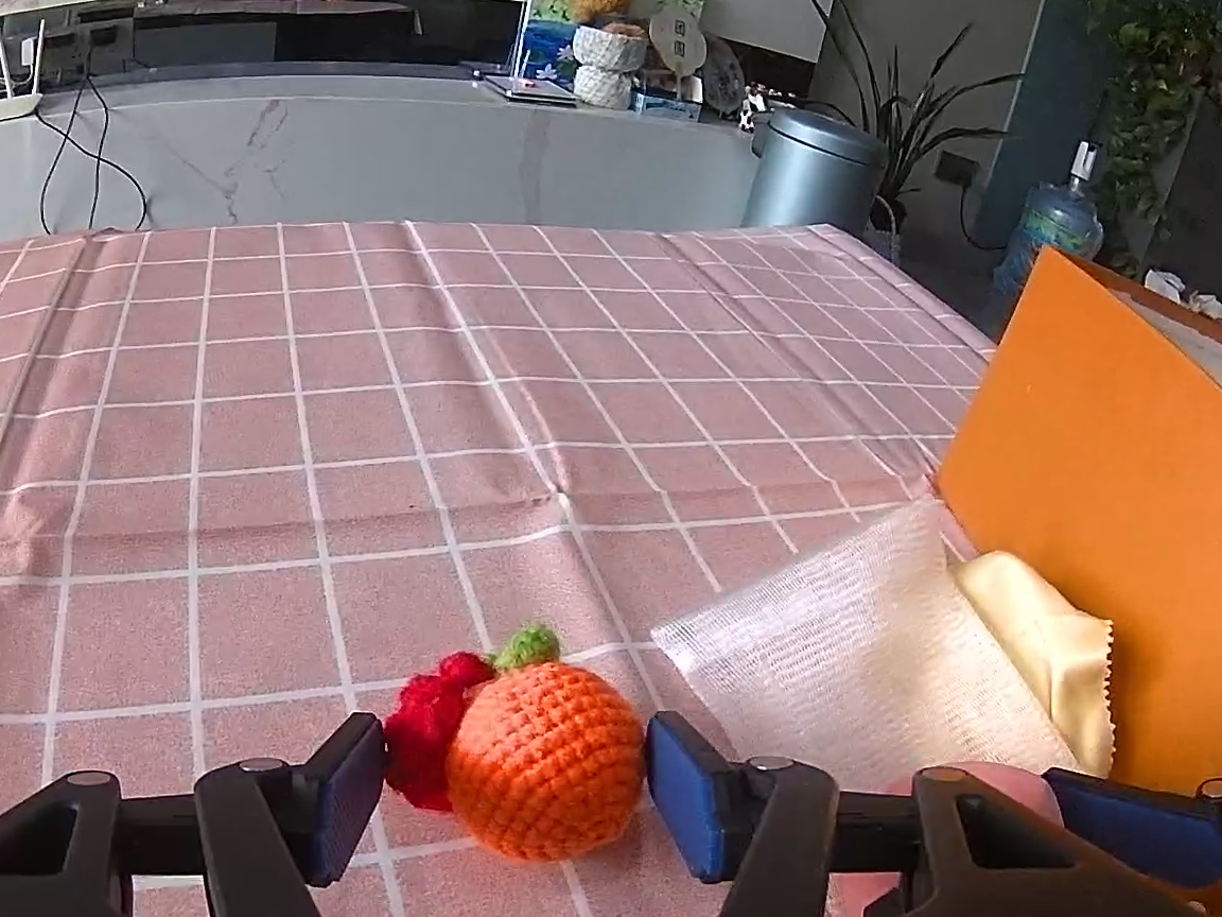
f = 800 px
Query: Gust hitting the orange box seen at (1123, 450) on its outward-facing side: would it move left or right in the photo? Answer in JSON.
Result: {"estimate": "left"}
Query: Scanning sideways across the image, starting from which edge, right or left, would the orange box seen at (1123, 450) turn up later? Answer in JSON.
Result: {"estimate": "left"}
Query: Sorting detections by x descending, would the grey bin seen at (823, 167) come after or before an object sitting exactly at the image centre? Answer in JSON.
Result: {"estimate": "before"}
